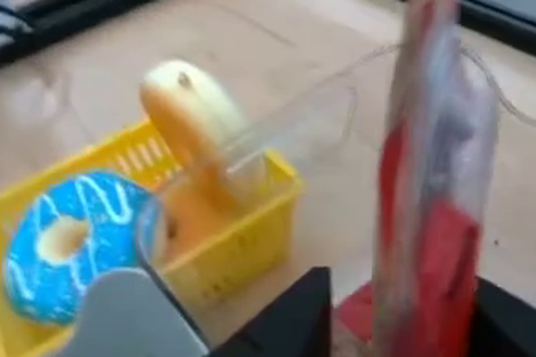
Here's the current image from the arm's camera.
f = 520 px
Viewed from the camera, which direction does the blue doughnut at (x=64, y=235) move if it trades places with the banana at (x=193, y=149): left or right?
=> right
From the camera's angle, does the blue doughnut at (x=64, y=235) head right if it's pushed away from the banana at (x=193, y=149)?
=> no
If you crop this photo a little at a time from the bottom edge, which of the blue doughnut at (x=64, y=235) or the banana at (x=193, y=149) gets cut off first?
=> the blue doughnut
